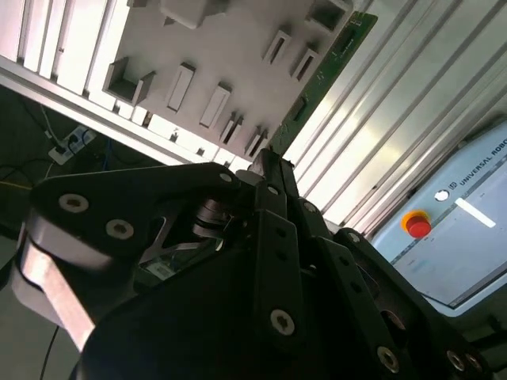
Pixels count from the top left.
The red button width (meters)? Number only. 0.03
